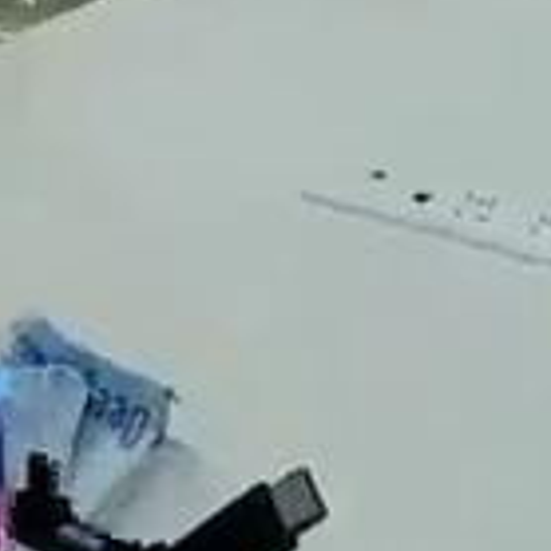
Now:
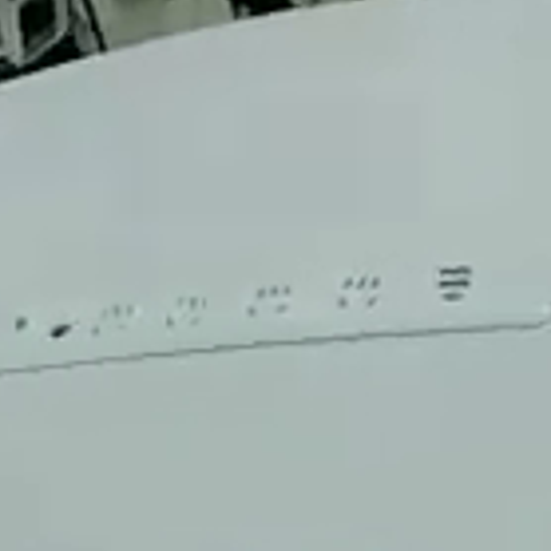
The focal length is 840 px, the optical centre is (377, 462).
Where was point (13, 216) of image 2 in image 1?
[356, 72]
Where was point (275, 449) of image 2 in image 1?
out of view
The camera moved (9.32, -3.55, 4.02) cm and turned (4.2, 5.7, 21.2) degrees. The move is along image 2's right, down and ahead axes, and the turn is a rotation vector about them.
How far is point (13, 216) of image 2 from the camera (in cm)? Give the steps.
In image 1: (356, 72)
Lens distortion: too large to triangulate
Depth ≈ 54.4 cm
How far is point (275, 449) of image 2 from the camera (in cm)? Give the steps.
In image 1: out of view, so can't triangulate
Depth ≈ 30.6 cm
